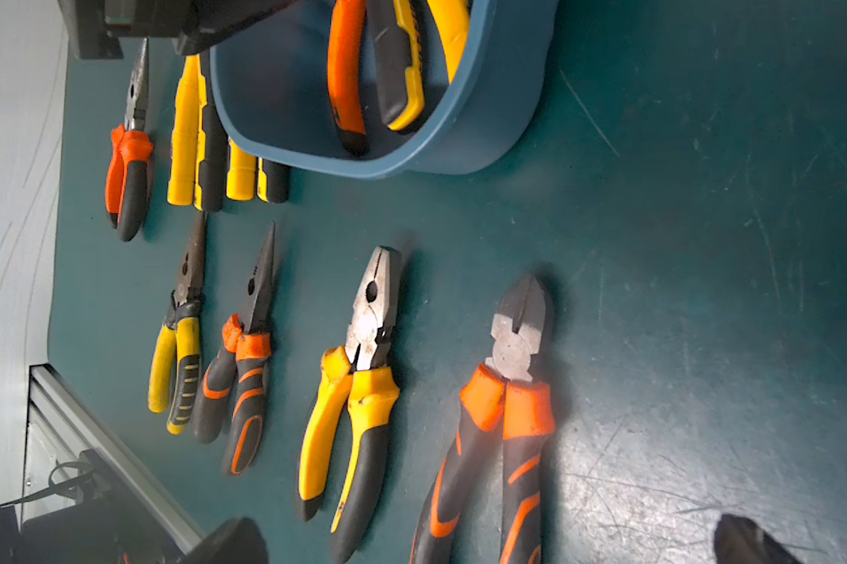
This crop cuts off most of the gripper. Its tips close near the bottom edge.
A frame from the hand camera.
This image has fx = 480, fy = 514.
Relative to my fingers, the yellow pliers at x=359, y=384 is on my left.
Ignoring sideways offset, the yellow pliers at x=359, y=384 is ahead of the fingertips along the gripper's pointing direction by 134 mm.
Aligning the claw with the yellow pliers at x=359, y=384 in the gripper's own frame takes 61 mm to the left and 66 mm down.
